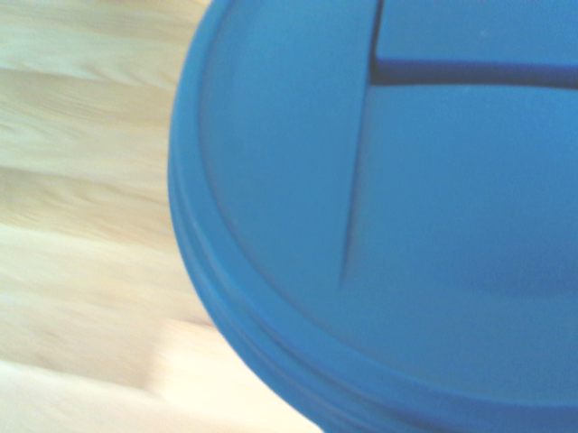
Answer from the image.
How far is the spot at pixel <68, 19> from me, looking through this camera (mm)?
around 531 mm
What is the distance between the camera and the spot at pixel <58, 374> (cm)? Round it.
around 38 cm
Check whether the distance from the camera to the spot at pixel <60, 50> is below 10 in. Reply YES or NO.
NO
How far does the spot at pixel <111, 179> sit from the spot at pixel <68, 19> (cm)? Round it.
around 19 cm
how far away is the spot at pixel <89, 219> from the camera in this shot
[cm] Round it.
around 43 cm
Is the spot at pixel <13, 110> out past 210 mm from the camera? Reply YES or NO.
YES
